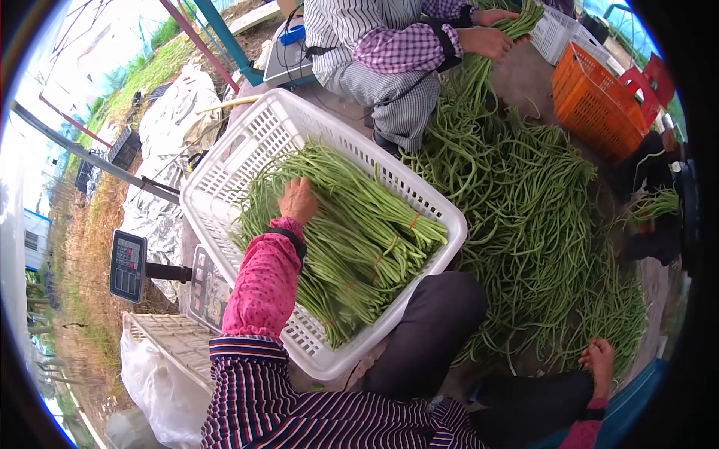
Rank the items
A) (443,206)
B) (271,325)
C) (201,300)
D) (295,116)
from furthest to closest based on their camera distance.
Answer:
1. (201,300)
2. (295,116)
3. (443,206)
4. (271,325)

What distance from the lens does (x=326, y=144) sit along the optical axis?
616mm

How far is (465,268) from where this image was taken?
2.011 feet

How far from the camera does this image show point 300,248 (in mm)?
434

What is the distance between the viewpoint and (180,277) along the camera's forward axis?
2.387ft

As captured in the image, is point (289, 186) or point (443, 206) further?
point (289, 186)

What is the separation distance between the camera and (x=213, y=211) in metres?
0.645

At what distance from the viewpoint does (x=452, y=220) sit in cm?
40.2

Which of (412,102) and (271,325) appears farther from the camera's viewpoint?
(412,102)

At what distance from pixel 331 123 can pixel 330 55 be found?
253mm

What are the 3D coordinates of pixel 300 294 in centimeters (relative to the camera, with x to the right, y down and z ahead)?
(-11.1, 18.4, 53.6)

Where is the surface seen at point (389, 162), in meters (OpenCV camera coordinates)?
(0.086, -0.112, 0.444)

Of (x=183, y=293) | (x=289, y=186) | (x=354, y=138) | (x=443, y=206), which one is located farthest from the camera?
(x=183, y=293)

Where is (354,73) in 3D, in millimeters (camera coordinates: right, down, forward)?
(22, -376, 508)

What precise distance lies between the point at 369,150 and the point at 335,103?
0.558 metres

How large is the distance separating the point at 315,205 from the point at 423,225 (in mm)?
235

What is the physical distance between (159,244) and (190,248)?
95.0 cm

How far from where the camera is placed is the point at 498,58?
31.6 cm

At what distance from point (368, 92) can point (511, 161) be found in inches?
20.18

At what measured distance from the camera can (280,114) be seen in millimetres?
628

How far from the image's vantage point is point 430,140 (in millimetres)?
663

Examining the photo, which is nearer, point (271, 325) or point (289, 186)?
point (271, 325)

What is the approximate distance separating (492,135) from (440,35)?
0.485 m
